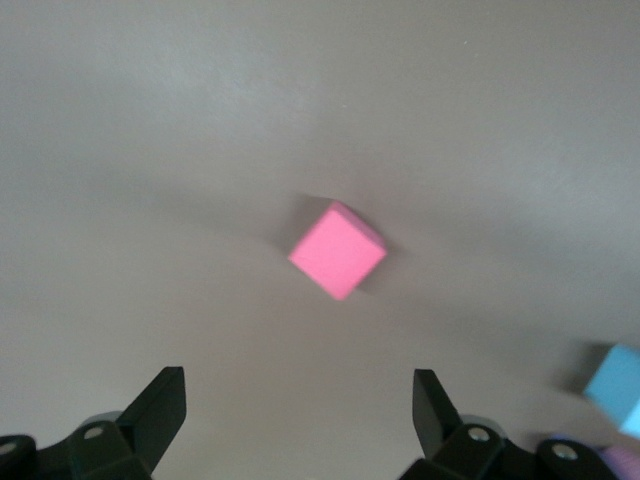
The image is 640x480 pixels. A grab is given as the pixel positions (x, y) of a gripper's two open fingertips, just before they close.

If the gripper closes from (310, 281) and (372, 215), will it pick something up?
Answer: Yes

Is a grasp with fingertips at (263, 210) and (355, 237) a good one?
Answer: No

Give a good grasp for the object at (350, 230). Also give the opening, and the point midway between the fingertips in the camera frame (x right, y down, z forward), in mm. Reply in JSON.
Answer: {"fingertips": [[304, 218], [371, 274]], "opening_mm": 83, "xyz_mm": [14, 2, 365]}

